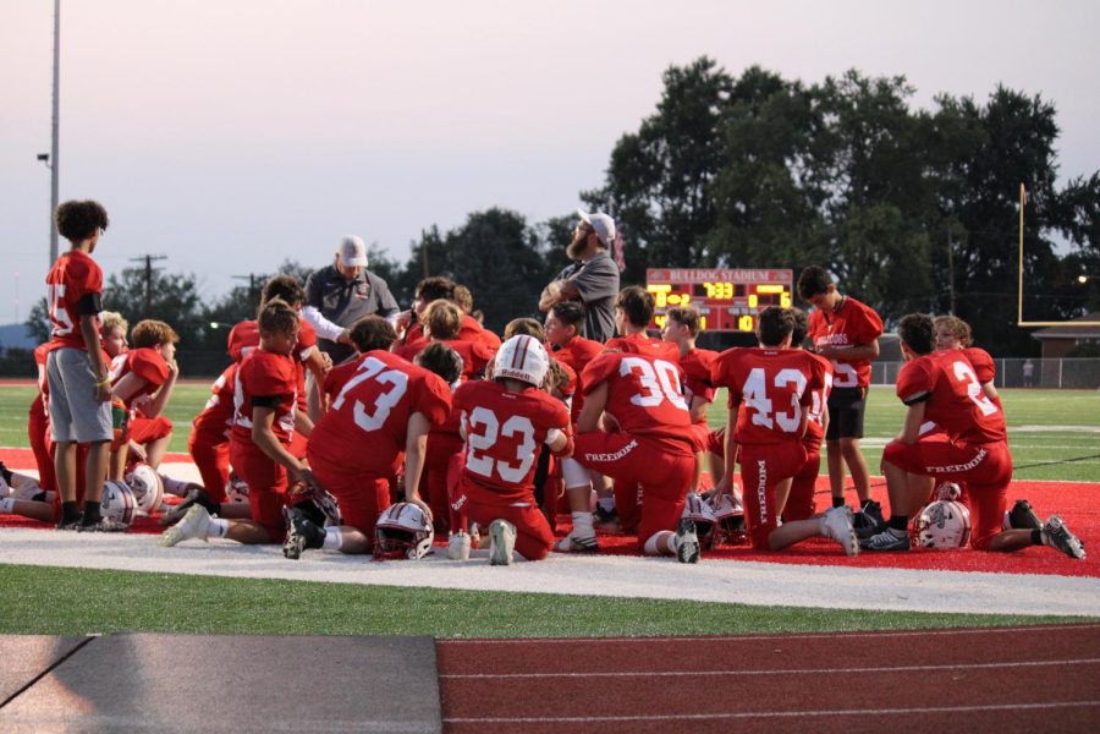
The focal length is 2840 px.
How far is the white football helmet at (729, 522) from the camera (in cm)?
1621.9
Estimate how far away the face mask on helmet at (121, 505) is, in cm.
1662.5
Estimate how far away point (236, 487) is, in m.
17.984
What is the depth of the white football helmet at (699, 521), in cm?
1568.0
